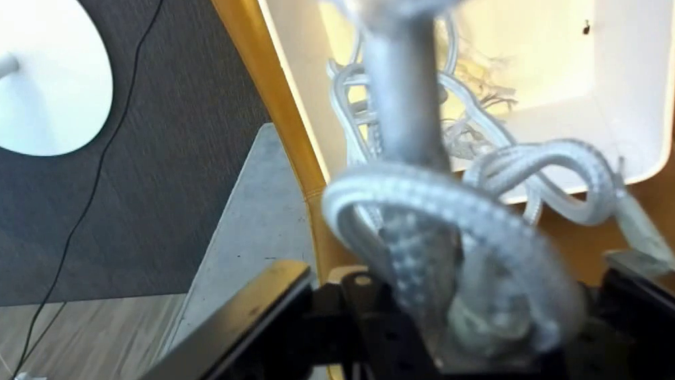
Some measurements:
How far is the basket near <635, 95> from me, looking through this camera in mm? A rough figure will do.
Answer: 451
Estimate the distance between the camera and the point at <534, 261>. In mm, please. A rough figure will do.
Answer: 110
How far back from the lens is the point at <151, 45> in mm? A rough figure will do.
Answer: 1284
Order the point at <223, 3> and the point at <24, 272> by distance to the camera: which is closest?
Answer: point at <223, 3>
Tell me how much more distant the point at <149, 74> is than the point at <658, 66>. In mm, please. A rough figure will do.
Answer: 925
